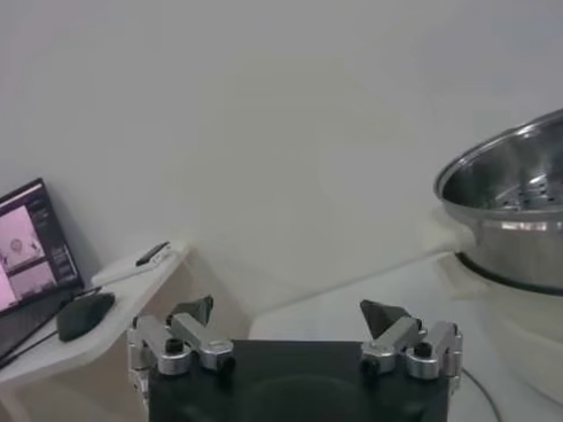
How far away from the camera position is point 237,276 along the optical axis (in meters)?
0.790

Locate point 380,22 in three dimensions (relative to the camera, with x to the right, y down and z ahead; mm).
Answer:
(161, -307, 617)

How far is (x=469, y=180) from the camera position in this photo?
47.2cm

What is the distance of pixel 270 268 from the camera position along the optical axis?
30.50 inches

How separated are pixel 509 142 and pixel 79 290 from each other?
81.0cm

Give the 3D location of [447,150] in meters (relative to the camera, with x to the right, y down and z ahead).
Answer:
(0.289, -0.105, 0.661)

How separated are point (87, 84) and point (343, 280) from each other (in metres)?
0.633

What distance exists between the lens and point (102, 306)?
1.855 ft

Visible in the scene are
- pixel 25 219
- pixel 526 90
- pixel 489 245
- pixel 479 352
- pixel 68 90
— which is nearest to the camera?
pixel 489 245

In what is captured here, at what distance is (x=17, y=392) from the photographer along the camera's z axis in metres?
0.938

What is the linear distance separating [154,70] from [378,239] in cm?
52.8

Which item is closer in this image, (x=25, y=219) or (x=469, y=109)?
(x=469, y=109)

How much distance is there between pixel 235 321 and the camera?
2.700 feet

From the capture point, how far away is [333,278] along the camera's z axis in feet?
2.496

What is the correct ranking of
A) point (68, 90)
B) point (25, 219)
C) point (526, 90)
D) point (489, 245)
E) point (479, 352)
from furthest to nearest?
point (25, 219) > point (68, 90) > point (526, 90) > point (479, 352) > point (489, 245)

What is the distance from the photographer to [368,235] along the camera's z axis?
72.6cm

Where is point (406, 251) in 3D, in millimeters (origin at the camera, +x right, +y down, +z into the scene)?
(238, 78, 724)

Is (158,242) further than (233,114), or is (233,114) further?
(158,242)

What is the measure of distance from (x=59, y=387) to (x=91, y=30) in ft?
2.746

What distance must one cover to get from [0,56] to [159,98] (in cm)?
34.4

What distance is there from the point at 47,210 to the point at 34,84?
0.256 m

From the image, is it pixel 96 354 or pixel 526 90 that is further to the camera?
pixel 526 90

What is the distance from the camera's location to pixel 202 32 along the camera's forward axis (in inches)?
26.14
